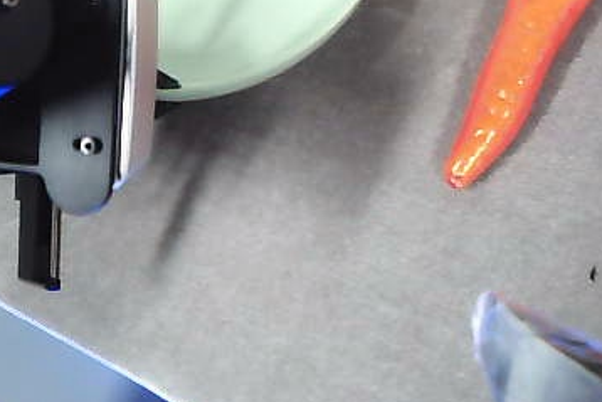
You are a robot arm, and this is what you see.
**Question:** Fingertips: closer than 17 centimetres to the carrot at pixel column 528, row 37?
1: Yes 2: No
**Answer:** 2

